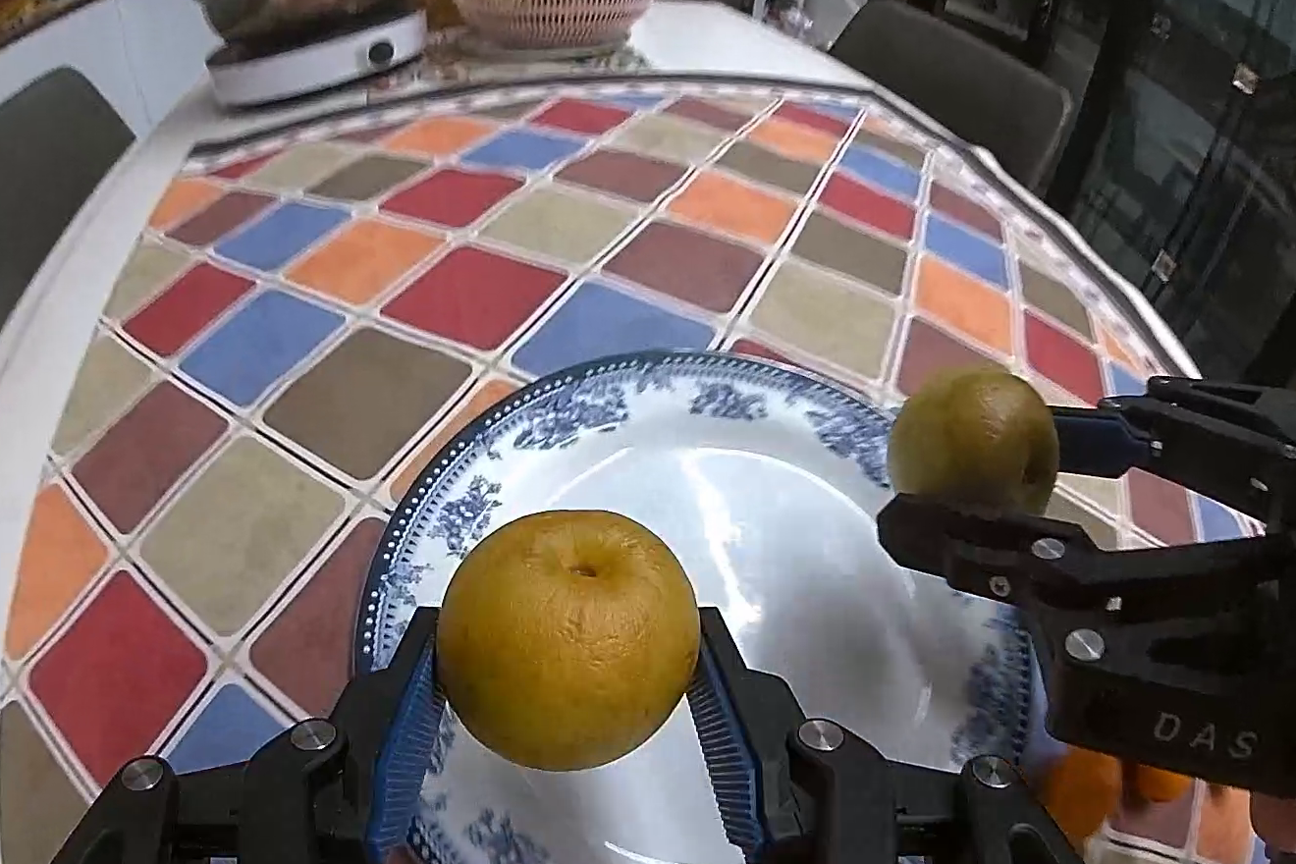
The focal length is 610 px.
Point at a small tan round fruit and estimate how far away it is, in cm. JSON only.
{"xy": [569, 618], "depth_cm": 8.5}
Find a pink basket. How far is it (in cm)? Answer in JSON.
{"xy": [510, 6], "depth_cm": 44.5}
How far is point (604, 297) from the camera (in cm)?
27.0
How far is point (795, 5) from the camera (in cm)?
143.0
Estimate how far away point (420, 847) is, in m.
0.128
